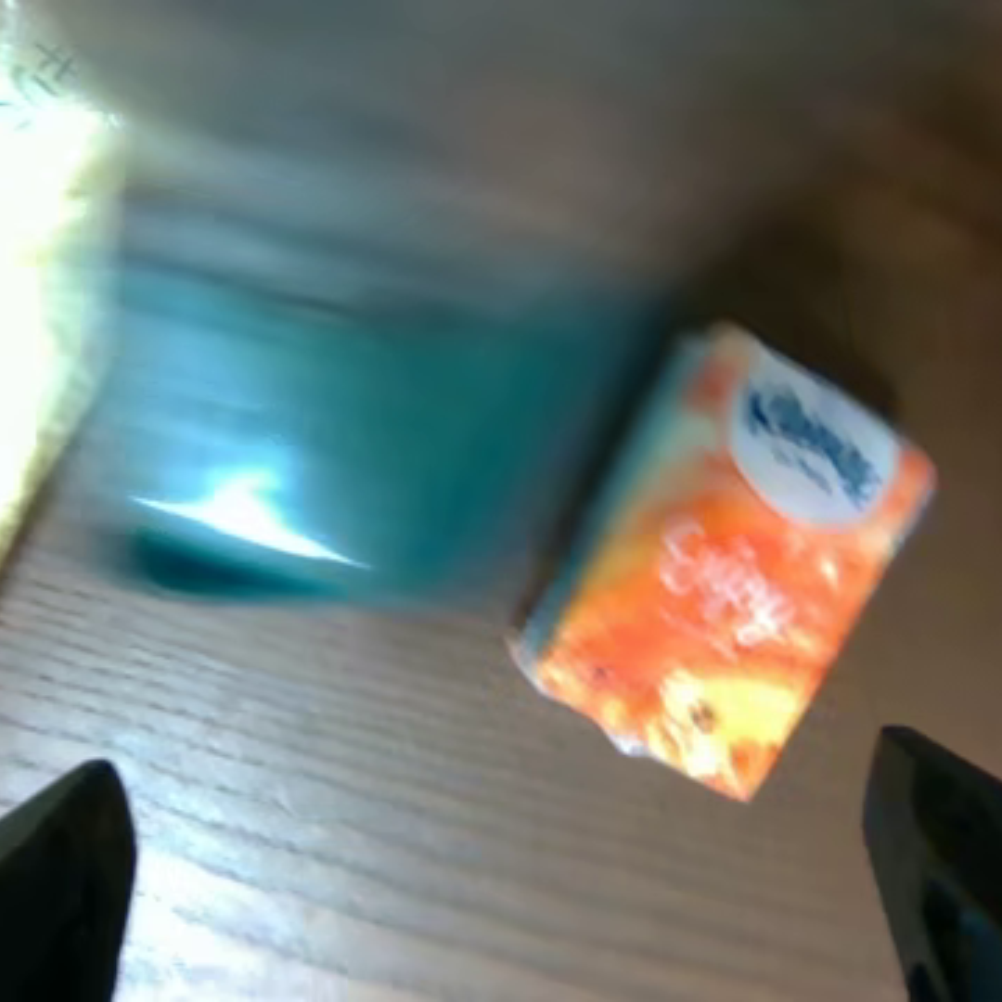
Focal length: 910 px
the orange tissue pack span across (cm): 5.4
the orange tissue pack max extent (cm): 7.9
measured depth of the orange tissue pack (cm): 16.7
